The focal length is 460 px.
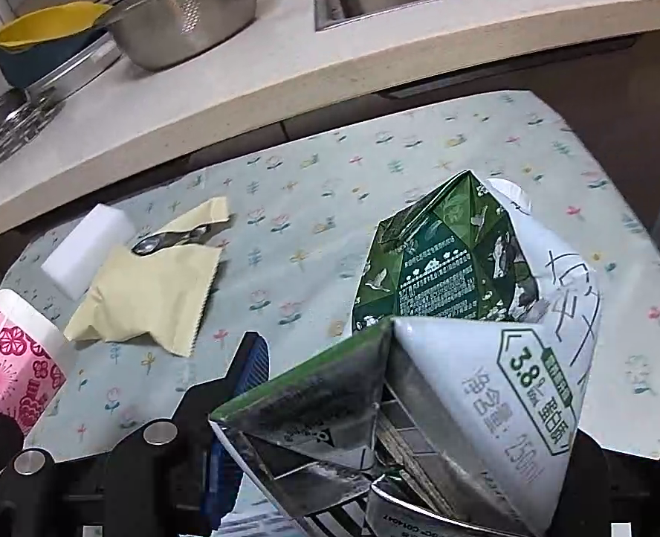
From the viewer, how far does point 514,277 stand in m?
0.101

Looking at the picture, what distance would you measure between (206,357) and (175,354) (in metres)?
0.029

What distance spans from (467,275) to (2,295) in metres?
0.182

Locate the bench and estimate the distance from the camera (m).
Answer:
[429, 146], 0.375 m

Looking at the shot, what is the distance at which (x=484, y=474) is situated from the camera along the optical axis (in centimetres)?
6.5

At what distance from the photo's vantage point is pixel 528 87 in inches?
16.60

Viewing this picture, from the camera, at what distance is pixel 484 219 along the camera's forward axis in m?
0.120

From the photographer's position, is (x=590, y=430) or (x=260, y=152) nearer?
(x=590, y=430)

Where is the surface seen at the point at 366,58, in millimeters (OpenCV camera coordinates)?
(32, -193, 394)

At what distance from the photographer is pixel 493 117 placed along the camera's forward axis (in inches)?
14.76

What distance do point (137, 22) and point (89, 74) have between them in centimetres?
29.3

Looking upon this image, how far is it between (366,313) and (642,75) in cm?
49.7

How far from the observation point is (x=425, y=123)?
401mm

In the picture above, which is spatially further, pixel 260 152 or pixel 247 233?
pixel 260 152

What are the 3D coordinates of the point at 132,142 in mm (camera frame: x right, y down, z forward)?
(-211, -129, 444)

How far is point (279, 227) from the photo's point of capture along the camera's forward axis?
1.207 feet

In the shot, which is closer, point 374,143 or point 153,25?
point 374,143

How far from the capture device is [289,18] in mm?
560
